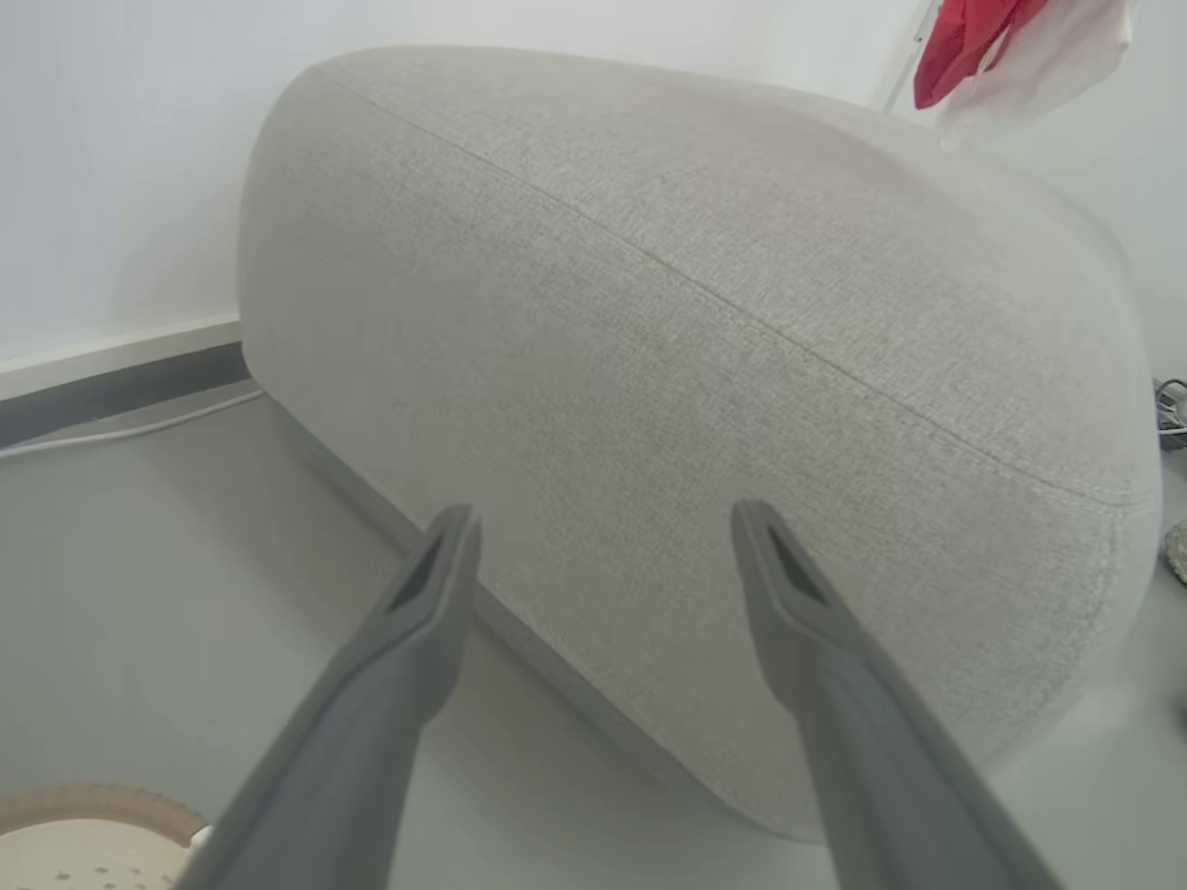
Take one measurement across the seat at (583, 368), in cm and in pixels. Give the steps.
Actual span ≈ 53.5 cm
Opposite edges: (240, 224), (1140, 604)
Apparent span = sqrt((1140 - 240)^2 + (604 - 224)^2) = 977 px
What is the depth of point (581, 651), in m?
0.353
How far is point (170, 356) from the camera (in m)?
0.581
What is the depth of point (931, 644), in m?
0.250
